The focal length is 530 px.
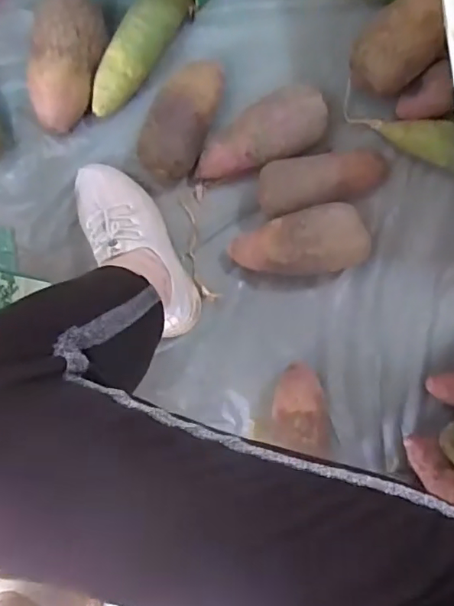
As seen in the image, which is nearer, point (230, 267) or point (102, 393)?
point (102, 393)

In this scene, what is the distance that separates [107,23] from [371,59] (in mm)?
355

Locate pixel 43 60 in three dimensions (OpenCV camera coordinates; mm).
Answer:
(-223, -294, 642)

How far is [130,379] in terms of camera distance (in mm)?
437

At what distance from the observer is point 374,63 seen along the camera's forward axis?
622 millimetres

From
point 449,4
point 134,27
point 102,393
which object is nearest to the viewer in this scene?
point 102,393

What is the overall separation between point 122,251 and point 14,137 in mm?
269

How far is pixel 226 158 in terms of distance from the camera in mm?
657

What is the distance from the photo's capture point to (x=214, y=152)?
661 mm

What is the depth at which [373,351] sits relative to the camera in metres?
0.667

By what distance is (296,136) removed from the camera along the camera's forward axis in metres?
0.641

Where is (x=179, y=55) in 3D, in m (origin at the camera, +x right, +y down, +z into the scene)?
(-0.064, -0.329, 0.709)

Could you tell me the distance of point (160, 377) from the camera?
0.695 meters

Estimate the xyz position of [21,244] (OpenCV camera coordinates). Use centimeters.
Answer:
(-27.8, -7.9, 71.4)

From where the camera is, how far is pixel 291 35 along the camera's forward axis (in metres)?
0.717

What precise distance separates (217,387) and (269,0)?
517 mm

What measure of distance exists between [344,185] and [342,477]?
1.295ft

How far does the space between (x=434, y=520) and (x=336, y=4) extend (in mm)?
636

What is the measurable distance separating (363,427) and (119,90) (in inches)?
20.65

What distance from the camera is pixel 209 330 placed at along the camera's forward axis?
26.89 inches

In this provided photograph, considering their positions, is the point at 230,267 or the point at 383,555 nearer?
the point at 383,555

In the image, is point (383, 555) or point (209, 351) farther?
point (209, 351)

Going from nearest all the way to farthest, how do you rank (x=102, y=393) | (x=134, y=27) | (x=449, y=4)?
(x=102, y=393) < (x=449, y=4) < (x=134, y=27)
